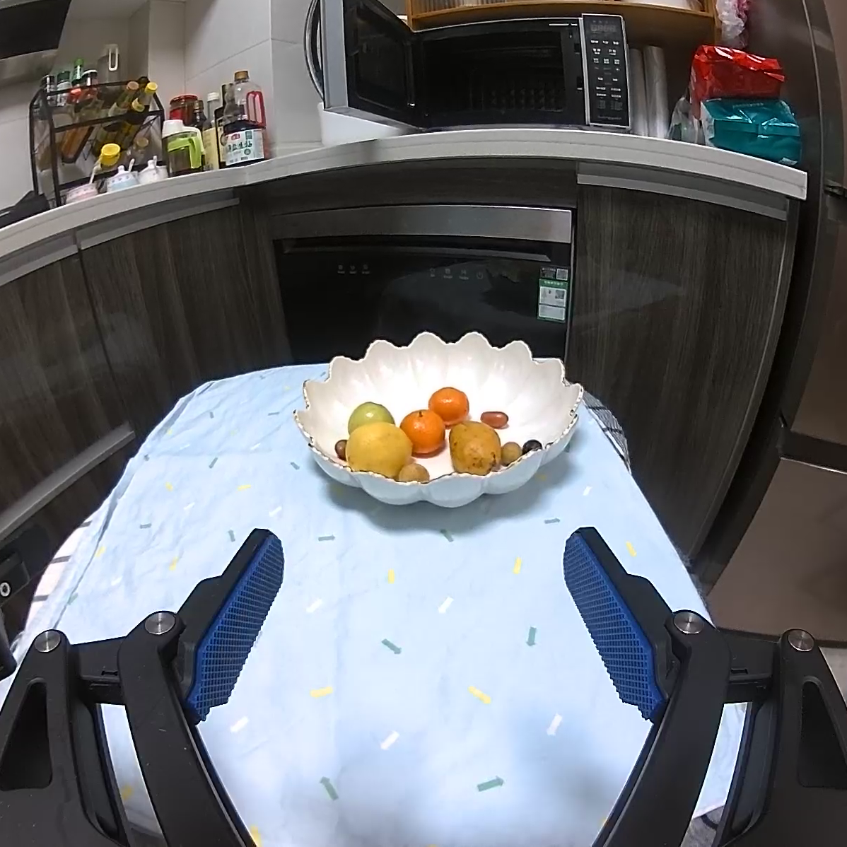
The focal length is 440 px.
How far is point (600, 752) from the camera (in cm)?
17.9
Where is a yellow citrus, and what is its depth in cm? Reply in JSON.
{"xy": [377, 450], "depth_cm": 37.8}
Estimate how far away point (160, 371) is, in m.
0.687
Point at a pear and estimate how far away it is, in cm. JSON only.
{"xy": [475, 447], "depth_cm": 38.8}
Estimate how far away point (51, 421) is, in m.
0.500
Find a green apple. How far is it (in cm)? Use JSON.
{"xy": [370, 415], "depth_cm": 43.1}
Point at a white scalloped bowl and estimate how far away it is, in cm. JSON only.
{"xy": [547, 380], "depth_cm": 46.7}
